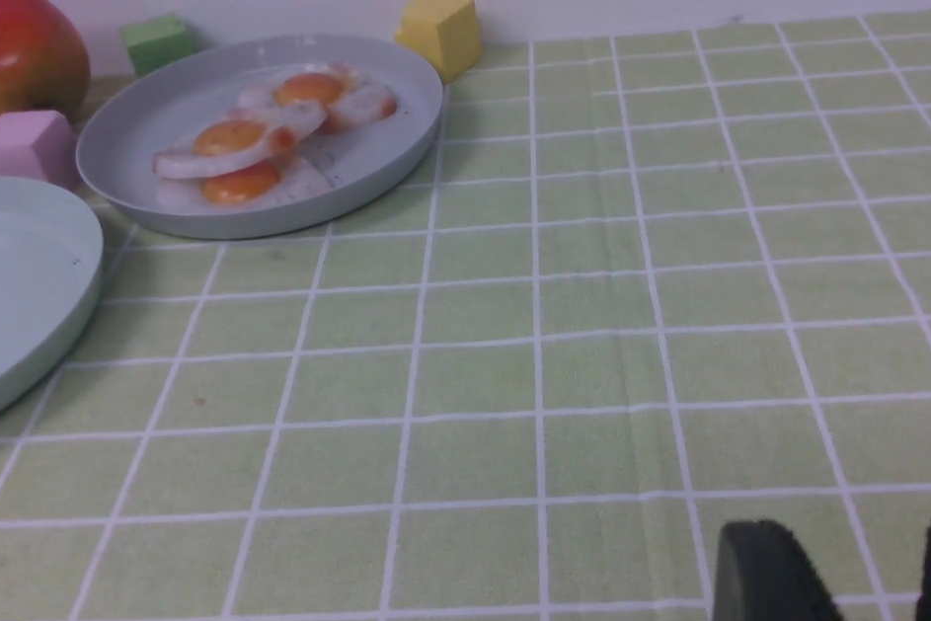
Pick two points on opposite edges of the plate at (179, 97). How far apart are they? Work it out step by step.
Actual span ≈ 18.3 cm
Opposite edges: (81, 174), (442, 101)
Span in the image = sqrt((442 - 81)^2 + (174 - 101)^2) = 368 px
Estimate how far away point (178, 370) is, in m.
0.354
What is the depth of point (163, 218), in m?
0.411
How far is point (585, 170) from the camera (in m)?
0.433
